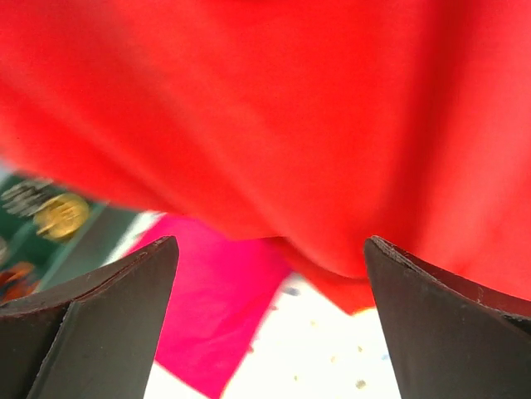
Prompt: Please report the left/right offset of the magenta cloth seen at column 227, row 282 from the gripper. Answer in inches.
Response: left 2.4

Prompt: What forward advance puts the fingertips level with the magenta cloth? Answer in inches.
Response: 4.9

